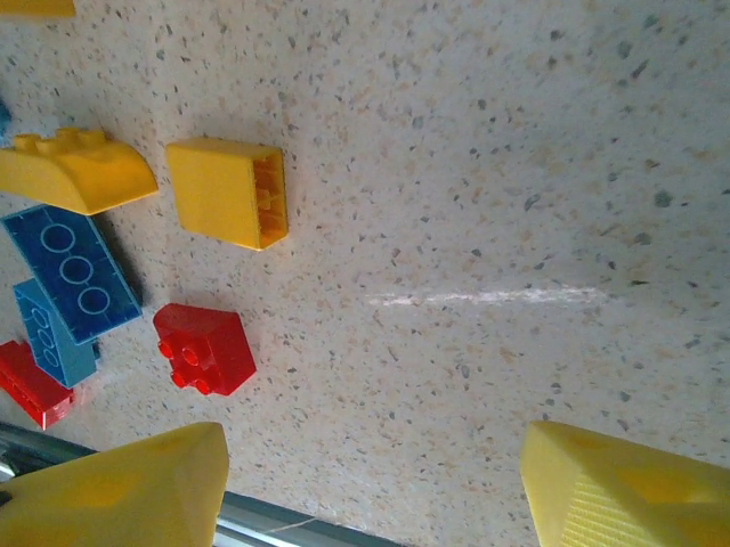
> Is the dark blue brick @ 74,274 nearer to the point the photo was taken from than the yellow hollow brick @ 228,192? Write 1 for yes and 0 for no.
0
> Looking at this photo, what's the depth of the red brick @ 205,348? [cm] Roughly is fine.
Roughly 19 cm.
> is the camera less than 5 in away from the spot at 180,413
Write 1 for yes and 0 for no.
0
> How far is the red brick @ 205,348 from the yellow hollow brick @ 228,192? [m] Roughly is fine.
Close to 0.07 m.
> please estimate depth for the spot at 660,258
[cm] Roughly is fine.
The camera is 11 cm from the spot at 660,258.
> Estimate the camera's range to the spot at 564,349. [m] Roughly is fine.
0.13 m or so.
